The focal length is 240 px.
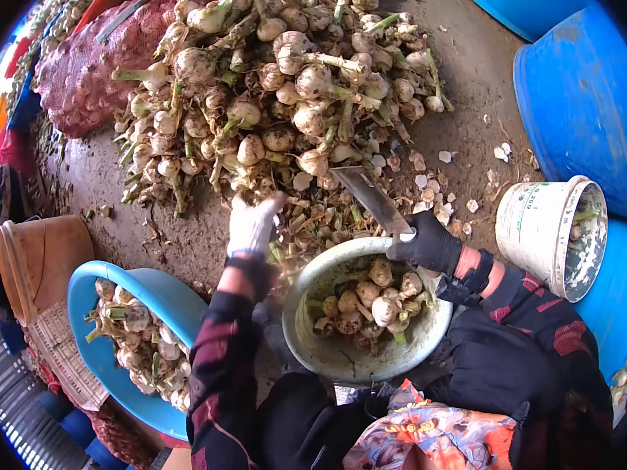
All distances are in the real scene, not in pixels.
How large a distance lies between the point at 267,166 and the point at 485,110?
0.543 m

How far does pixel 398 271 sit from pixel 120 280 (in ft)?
1.815

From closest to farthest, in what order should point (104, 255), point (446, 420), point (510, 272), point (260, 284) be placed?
point (446, 420) < point (510, 272) < point (260, 284) < point (104, 255)

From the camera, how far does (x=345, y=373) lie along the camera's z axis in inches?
18.02

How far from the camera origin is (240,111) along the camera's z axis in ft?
1.103

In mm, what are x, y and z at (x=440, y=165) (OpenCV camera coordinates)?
(277, -153, 459)

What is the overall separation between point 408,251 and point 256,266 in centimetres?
22.0

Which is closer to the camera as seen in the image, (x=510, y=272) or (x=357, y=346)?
(x=510, y=272)

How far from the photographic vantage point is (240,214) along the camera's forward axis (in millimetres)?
370

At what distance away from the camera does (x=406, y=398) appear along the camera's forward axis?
1.037ft

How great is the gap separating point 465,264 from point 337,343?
0.365 meters

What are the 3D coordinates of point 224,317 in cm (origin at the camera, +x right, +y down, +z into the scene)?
(-11.9, 10.9, 29.2)

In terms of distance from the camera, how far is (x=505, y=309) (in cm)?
22.2

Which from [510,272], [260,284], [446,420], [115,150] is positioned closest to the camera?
[446,420]

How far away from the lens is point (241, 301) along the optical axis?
32.7cm

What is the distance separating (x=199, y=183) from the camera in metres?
0.489

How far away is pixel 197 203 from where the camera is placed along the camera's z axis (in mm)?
501

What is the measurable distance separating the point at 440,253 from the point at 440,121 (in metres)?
0.353

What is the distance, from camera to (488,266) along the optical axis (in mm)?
249

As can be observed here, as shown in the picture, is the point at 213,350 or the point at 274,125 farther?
the point at 274,125

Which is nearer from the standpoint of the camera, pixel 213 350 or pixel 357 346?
pixel 213 350

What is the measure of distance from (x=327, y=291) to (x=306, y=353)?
14.1cm

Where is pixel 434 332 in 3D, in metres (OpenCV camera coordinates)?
(0.255, 0.206, 0.431)
